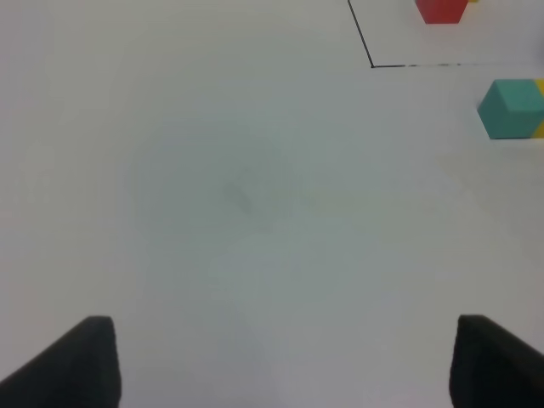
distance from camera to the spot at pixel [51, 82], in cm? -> 47.6cm.
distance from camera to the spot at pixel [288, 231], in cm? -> 39.8cm.
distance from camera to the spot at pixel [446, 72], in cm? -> 51.6cm.
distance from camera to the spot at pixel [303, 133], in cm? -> 45.8cm.
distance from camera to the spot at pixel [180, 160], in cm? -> 43.3cm.
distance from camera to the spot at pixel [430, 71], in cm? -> 51.5cm.
